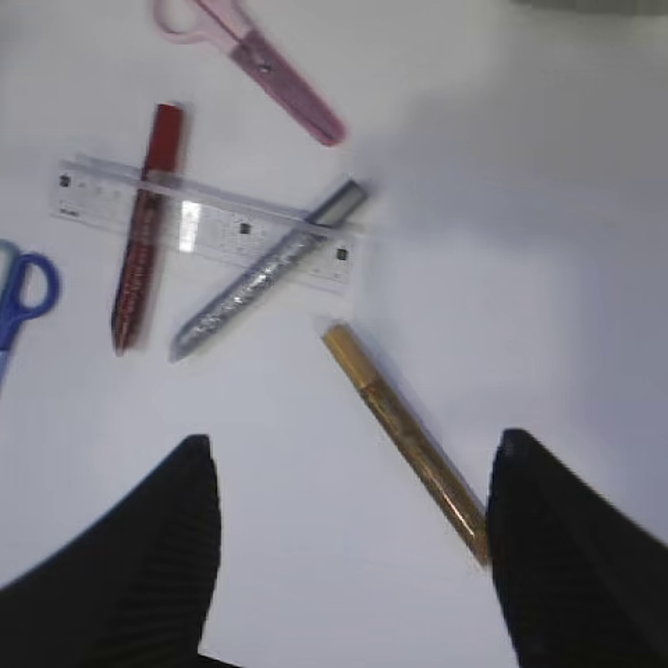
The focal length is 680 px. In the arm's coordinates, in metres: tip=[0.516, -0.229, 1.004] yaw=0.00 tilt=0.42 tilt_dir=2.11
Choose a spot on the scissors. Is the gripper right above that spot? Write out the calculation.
Scissors: at (2, 309)
Where the gripper would land: (439, 328)
Error right in the picture ≈ -0.234 m
Error up in the picture ≈ 0.007 m
Picture right, in the arm's axes = (cos(yaw), sin(yaw)) = (cos(0.00), sin(0.00)) = (1.000, 0.000)
Picture up, in the arm's axes = (-sin(yaw), cos(yaw)) = (0.000, 1.000)
Move = error right × picture right + error up × picture up = -0.234 × (1.000, 0.000) + 0.007 × (0.000, 1.000) = (-0.234, 0.007) m
Target = tip + move = (0.516, -0.229) + (-0.234, 0.007) = (0.282, -0.222) m
Length of the move = √((-0.234)² + 0.007²) = 0.234 m
Lined up (within 0.02 m)? 0.234 ≥ 0.02, so no
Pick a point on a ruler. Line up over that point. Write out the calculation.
Ruler: at (219, 226)
Where the gripper would land: (439, 328)
Error right in the picture ≈ -0.107 m
Error up in the picture ≈ 0.050 m
Picture right, in the arm's axes = (cos(yaw), sin(yaw)) = (cos(0.00), sin(0.00)) = (1.000, 0.000)
Picture up, in the arm's axes = (-sin(yaw), cos(yaw)) = (0.000, 1.000)
Move = error right × picture right + error up × picture up = -0.107 × (1.000, 0.000) + 0.050 × (0.000, 1.000) = (-0.107, 0.050) m
Target = tip + move = (0.516, -0.229) + (-0.107, 0.050) = (0.409, -0.179) m
Length of the move = √((-0.107)² + 0.050²) = 0.118 m
Lined up already (within 0.02 m)? 0.118 ≥ 0.02, so no
